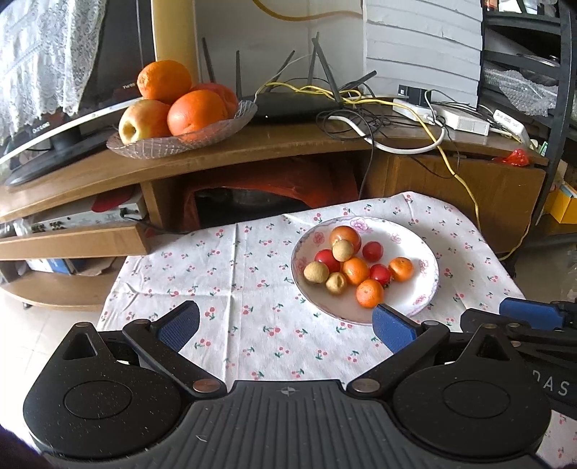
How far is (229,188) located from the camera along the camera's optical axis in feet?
1.582

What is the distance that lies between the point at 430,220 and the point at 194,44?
0.558 metres

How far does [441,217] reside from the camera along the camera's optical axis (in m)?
0.400

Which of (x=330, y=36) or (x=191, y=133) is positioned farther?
(x=330, y=36)

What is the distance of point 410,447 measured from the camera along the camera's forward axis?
38mm

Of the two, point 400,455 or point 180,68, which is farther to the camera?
point 180,68

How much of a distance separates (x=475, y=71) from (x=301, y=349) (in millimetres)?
900

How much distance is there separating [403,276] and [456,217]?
198 millimetres

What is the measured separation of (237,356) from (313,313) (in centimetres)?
10.0

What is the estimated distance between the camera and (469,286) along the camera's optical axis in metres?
0.303

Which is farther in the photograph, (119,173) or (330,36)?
(330,36)

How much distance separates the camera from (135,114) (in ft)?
0.993

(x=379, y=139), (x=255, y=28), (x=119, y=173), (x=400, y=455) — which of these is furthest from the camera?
(x=255, y=28)

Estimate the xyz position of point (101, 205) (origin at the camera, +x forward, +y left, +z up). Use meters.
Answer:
(0.405, 0.341, 0.071)

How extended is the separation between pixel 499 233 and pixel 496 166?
178 mm

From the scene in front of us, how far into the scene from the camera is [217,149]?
0.359m

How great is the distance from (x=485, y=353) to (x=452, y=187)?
0.450 m

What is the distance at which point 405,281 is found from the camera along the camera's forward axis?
0.313 m

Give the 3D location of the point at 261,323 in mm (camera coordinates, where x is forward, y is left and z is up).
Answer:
(298, 29, -91)

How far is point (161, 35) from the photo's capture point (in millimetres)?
376

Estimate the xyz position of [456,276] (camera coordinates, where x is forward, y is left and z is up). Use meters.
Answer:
(0.319, -0.233, -0.045)

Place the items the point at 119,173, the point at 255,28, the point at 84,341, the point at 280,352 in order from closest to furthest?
the point at 84,341 → the point at 280,352 → the point at 119,173 → the point at 255,28

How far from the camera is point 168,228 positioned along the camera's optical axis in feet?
1.441
